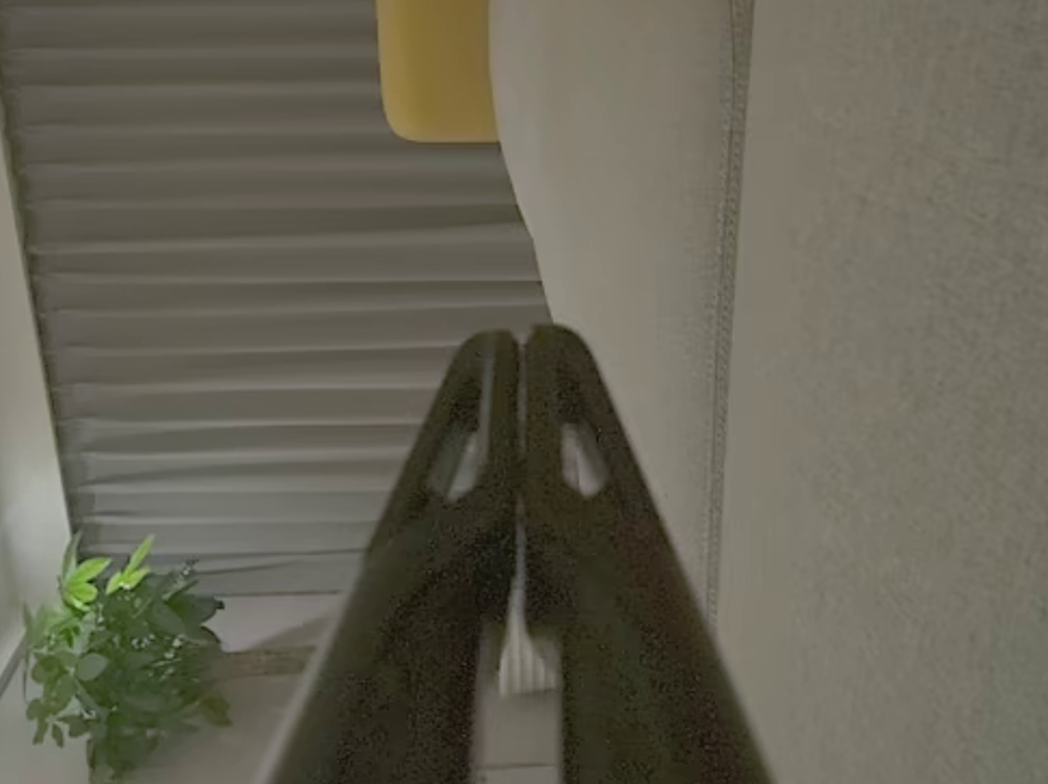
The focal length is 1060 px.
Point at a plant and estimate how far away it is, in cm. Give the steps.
Location: (122, 642)
Endpoints: (29, 682), (210, 672)
Span in the image = √((210 - 29)² + (682 - 672)²) = 181 px
Physical span ≈ 60.4 cm
Depth = focal length · physical span / span in the image = 1060 · 60.4 / 181 = 353.7 cm
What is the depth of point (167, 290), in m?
4.117
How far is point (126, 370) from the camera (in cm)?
420.4
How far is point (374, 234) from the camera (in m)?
4.094
